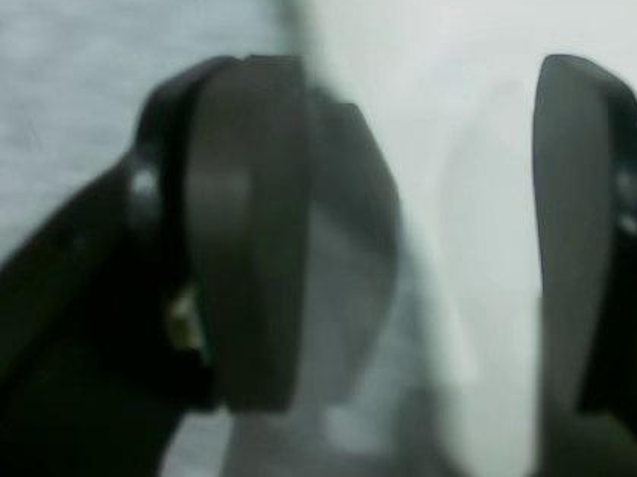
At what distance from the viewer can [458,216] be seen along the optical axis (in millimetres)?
112

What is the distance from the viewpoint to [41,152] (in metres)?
0.13

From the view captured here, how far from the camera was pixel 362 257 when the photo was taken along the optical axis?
118mm

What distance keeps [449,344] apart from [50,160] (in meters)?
0.07

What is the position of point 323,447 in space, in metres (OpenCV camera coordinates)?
(0.001, 0.029, 0.120)

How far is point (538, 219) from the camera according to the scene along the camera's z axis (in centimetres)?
10.3

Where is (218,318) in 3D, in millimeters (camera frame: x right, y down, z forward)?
(-9, 8, 88)

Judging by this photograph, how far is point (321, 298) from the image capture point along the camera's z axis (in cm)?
12.1

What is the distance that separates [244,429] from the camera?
0.412ft

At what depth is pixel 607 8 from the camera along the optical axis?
0.341 ft

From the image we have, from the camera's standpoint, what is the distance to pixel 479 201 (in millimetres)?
110

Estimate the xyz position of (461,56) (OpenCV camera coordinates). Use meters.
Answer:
(0.020, -0.025, 0.112)

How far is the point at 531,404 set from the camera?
0.354 ft

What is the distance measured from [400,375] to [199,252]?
0.04m

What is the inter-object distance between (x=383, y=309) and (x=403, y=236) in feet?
0.03
